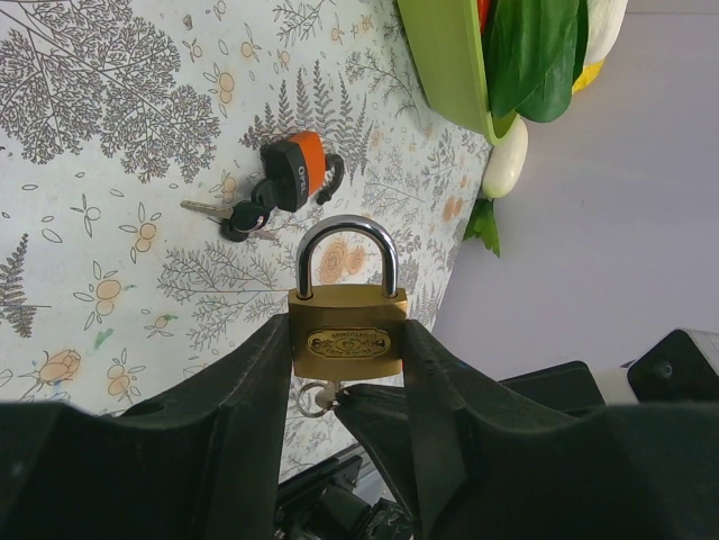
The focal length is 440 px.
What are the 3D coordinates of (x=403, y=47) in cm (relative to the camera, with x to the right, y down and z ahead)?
(4.9, -20.6, 40.0)

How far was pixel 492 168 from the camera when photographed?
709 mm

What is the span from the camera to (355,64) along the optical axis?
0.35 m

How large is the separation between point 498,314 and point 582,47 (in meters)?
0.45

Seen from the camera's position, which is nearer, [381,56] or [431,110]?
[381,56]

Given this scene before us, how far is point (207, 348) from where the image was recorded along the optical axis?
305mm

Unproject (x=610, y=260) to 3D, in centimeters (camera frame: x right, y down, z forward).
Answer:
(39.5, -2.1, 66.5)

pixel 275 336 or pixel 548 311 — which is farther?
pixel 548 311

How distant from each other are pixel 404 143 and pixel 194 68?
0.871ft

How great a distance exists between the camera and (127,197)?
0.22m

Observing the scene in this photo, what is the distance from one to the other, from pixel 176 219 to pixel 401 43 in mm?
268

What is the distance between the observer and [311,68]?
307 mm

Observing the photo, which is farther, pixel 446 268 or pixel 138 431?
pixel 446 268

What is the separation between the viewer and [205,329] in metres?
0.30

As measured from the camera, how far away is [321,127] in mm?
337

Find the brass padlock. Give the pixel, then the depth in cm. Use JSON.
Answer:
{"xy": [348, 338], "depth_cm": 13.8}

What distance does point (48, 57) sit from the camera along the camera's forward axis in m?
0.18

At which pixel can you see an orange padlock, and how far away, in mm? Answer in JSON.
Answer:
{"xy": [298, 171], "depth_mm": 291}

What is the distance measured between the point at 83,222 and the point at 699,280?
73.9cm
